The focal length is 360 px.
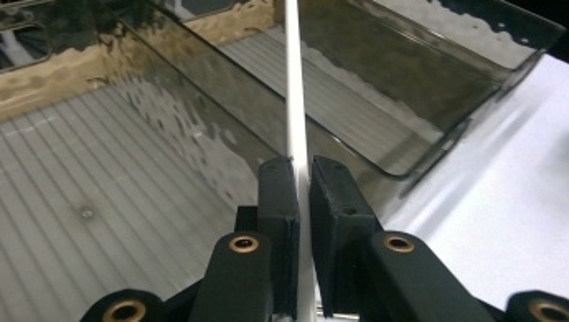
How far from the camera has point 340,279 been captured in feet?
0.257

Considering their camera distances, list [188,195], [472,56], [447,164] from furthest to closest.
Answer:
[447,164], [472,56], [188,195]

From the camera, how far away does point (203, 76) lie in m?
0.255

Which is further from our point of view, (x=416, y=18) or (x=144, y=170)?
(x=416, y=18)

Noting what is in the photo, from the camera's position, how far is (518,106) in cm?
39.6

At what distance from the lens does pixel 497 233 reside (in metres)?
0.271

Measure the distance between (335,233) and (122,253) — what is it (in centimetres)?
17.0

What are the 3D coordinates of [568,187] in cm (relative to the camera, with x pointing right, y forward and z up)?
(24.6, 32.1, -2.3)

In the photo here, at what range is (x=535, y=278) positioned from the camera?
250 millimetres

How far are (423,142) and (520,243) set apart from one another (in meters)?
0.107

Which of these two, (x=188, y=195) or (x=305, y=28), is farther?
(x=305, y=28)

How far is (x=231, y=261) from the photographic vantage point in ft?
0.209

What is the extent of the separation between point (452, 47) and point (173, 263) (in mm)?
268

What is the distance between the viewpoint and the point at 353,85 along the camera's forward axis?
361 mm

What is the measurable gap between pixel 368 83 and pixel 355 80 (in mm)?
13

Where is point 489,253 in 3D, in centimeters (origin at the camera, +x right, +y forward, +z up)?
(14.3, 25.7, -6.5)

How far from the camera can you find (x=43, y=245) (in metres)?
0.199

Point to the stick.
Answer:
[294, 81]
